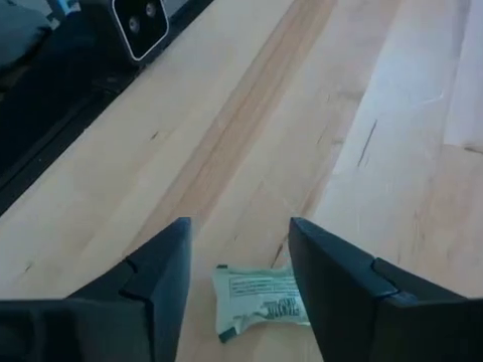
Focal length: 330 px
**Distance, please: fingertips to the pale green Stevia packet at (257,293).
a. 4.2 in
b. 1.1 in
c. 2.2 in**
b. 1.1 in

